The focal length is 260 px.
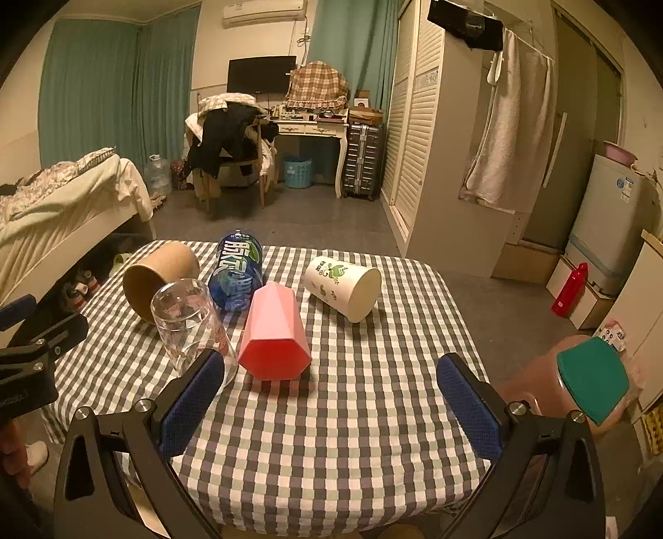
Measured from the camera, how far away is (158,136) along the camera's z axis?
95.05 inches

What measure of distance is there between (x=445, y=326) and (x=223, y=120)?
1641 mm

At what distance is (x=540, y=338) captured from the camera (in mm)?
1031

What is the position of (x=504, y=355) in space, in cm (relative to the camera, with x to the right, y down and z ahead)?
(80.1, 35.5, 94.5)

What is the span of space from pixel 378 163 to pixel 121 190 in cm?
207.9

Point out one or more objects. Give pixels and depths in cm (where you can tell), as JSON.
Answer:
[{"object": "red bottle", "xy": [570, 290]}, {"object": "white printed paper cup", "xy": [344, 288], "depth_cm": 29.1}, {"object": "brown paper cup", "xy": [160, 278]}, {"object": "pink faceted cup", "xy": [274, 332], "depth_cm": 21.7}, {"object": "blue plastic bottle", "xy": [236, 270], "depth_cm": 27.9}, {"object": "clear glass", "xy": [189, 324]}]

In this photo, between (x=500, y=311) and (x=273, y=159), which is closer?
(x=500, y=311)

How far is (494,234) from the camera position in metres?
1.251

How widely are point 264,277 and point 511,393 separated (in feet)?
1.807

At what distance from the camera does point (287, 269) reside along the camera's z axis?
40.3 cm

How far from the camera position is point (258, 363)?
22.3 centimetres

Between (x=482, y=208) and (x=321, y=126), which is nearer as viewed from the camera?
(x=482, y=208)

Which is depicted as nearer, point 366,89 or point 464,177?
point 464,177

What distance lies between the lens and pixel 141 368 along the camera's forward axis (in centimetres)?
21.8

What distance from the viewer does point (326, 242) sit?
1619 millimetres

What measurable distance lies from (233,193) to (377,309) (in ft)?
7.733

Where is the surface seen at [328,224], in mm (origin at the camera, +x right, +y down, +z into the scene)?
(-24, -393, 1845)

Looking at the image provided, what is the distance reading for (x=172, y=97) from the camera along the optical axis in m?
2.124
